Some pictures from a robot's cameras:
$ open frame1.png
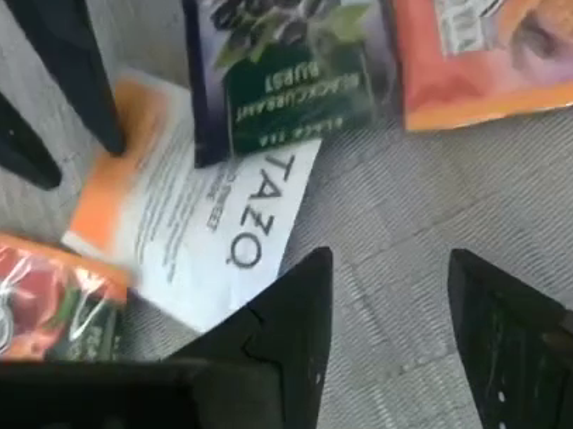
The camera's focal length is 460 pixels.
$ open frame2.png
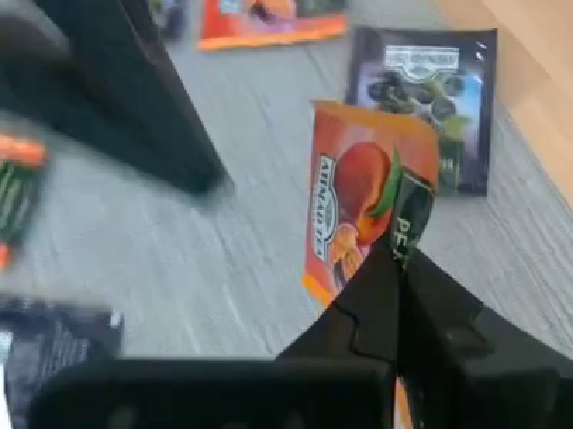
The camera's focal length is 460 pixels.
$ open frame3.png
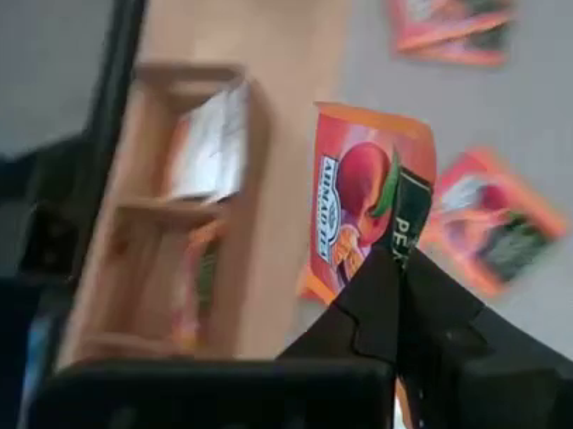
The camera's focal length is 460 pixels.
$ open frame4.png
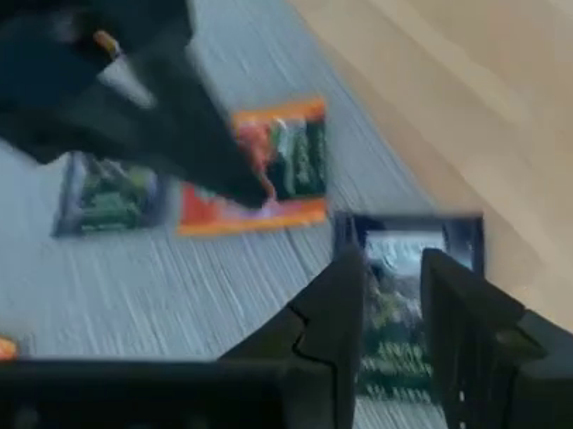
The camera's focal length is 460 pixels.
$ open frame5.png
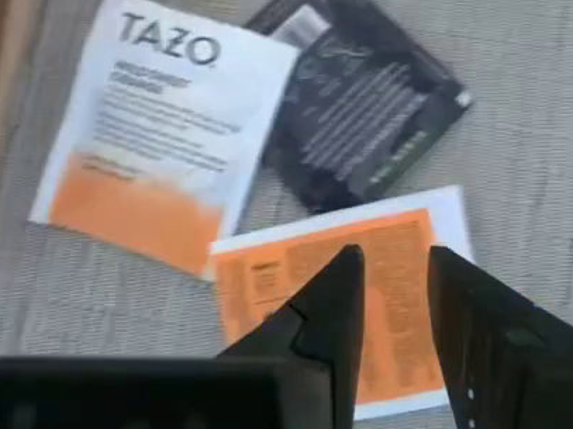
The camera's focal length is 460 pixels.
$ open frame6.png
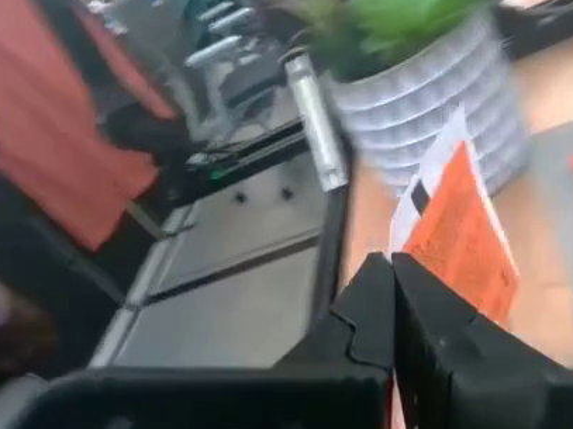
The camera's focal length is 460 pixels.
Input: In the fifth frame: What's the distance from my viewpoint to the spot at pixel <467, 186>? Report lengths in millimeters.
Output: ~144 mm
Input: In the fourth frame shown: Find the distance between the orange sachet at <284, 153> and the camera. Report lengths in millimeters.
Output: ~228 mm
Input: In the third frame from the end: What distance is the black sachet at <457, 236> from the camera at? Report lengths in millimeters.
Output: ~182 mm
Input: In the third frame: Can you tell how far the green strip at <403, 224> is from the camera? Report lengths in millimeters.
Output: ~104 mm
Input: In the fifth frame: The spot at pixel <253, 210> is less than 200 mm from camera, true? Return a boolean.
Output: True
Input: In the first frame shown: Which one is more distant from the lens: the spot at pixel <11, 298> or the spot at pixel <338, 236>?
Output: The spot at pixel <11, 298>
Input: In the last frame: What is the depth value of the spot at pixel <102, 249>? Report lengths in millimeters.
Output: ~2532 mm
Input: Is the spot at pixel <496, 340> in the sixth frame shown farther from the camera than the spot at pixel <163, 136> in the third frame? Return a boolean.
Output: False
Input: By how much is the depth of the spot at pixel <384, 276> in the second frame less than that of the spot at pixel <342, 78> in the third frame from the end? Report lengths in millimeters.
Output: 144 mm
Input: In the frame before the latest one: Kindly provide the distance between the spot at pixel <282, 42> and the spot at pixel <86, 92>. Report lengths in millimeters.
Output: ~70 mm
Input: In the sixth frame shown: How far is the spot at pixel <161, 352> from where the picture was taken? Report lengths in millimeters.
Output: ~2034 mm
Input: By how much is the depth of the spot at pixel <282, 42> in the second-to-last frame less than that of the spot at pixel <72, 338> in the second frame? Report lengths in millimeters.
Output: 69 mm
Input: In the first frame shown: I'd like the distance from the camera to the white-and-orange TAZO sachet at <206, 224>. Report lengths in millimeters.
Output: ~136 mm
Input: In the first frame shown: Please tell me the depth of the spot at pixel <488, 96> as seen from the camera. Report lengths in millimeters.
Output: ~102 mm
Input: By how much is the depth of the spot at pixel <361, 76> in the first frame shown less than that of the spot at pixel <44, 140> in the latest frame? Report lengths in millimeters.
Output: 2302 mm
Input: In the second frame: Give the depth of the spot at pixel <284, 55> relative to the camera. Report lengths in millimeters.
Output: ~220 mm
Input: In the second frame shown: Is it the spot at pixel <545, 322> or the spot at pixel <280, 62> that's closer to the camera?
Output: The spot at pixel <545, 322>
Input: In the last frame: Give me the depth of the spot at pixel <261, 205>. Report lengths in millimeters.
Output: ~2527 mm
